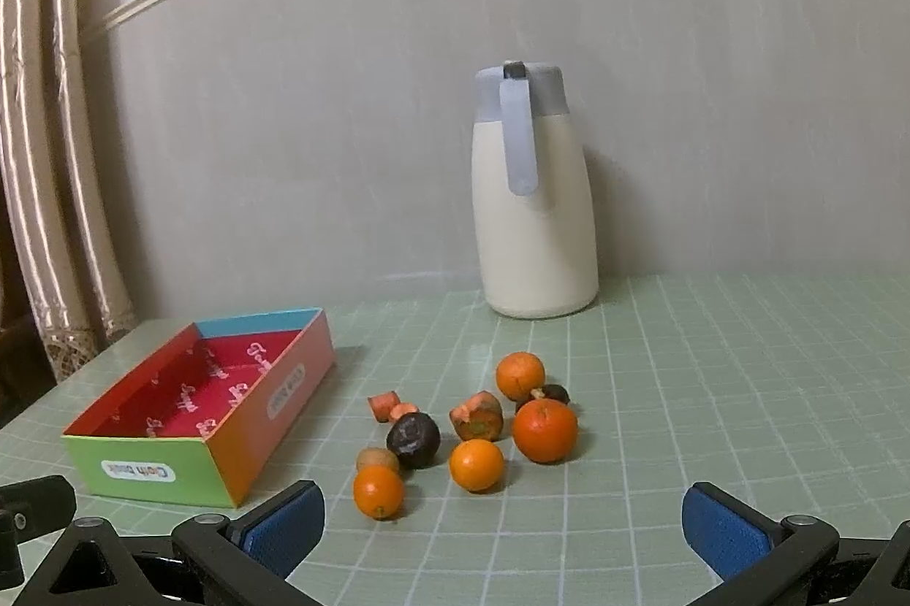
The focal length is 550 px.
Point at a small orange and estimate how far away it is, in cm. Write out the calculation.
Position in the image: (378, 488)
Edges: (378, 464), (378, 518)
Apparent size = 518 - 464 = 54 px
Actual size ≈ 3.3 cm
Distance from the camera = focal length * actual size / apparent size = 550 * 3.3 / 54 = 33.6 cm
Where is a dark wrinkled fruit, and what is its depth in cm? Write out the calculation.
Position in the image: (414, 438)
Edges: (397, 419), (433, 459)
Apparent size = sqrt((433 - 397)^2 + (459 - 419)^2) = 54 px
Actual size ≈ 3.7 cm
Distance from the camera = focal length * actual size / apparent size = 550 * 3.7 / 54 = 37.7 cm
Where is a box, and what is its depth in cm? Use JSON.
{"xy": [162, 405], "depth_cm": 46.3}
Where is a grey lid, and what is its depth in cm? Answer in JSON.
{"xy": [548, 98], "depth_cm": 49.7}
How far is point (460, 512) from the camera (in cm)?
31.8
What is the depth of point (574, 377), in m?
0.457
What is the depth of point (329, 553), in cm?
29.2
